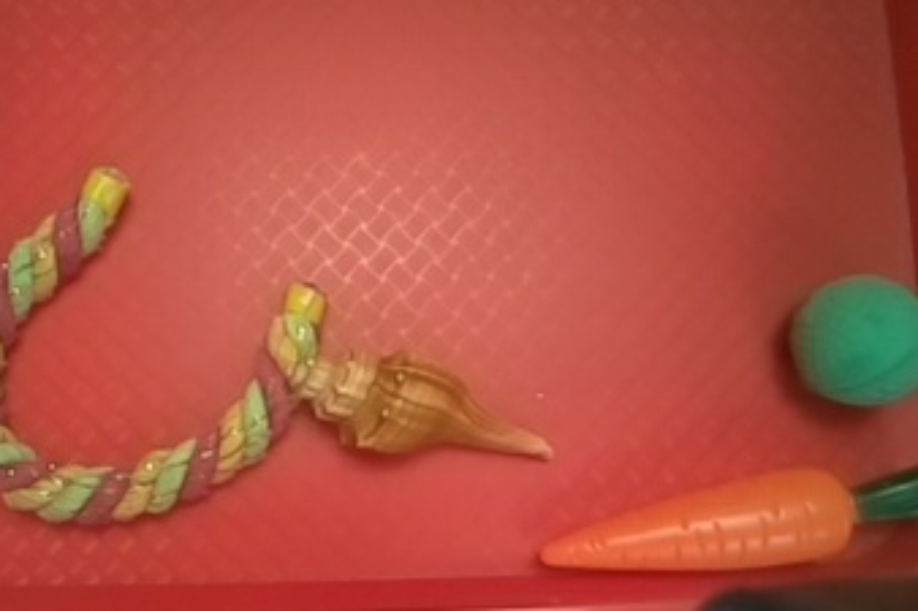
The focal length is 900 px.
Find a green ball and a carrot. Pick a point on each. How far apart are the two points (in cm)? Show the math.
Green ball: pixel (862, 343), depth ≈ 28.1 cm
Carrot: pixel (726, 525), depth ≈ 27.7 cm
Offset in the image plane ≈ 7.4 cm
Depth offset = 28.1 - 27.7 = 0.4 cm
Total distance = √(offset in the image plane² + depth offset²) = √(7.4² + 0.4²) = 7.4 cm
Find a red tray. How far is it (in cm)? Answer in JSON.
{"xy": [349, 14], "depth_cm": 31.7}
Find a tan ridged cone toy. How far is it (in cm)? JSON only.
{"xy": [414, 414], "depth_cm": 28.6}
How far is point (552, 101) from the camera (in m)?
0.314
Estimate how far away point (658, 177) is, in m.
0.311
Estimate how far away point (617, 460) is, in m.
0.300
